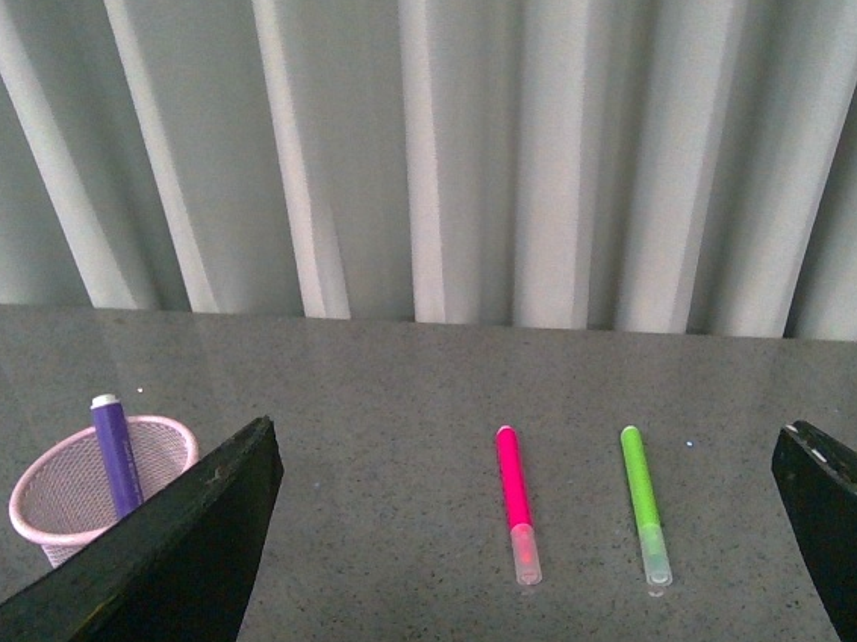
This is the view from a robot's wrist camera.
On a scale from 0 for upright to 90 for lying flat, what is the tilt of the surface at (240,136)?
3 degrees
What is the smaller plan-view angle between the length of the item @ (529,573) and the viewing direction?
1 degree
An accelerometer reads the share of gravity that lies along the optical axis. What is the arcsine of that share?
31 degrees
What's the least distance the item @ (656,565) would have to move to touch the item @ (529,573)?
66 mm
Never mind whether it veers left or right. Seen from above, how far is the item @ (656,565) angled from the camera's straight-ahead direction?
9 degrees
